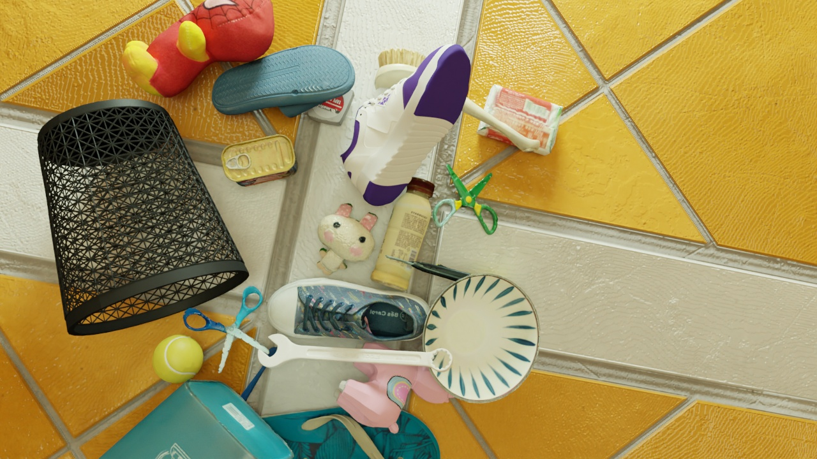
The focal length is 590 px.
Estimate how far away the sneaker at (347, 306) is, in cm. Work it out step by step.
Edges: (266, 305), (427, 314)
Actual span parallel to the image plane ~ 22.2 cm
Span in the image = sqrt((427 - 266)**2 + (314 - 305)**2) = 161 px
Distance = focal length * actual span / span in the image = 590 * 22.2 / 161 = 81.4 cm
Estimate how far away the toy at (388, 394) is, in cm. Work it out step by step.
Edges: (339, 389), (452, 397)
Actual span parallel to the image plane ~ 15.9 cm
Span in the image = sqrt((452 - 339)**2 + (397 - 389)**2) = 113 px
Distance = focal length * actual span / span in the image = 590 * 15.9 / 113 = 83.0 cm
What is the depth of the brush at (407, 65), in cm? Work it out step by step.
Edges: (376, 72), (540, 144)
Actual span parallel to the image plane ~ 25.9 cm
Span in the image = sqrt((540 - 376)**2 + (144 - 72)**2) = 179 px
Distance = focal length * actual span / span in the image = 590 * 25.9 / 179 = 85.4 cm
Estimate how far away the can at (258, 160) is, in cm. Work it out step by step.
Edges: (223, 169), (295, 153)
Actual span parallel to the image plane ~ 10.5 cm
Span in the image = sqrt((295 - 223)**2 + (169 - 153)**2) = 74 px
Distance = focal length * actual span / span in the image = 590 * 10.5 / 74 = 83.7 cm
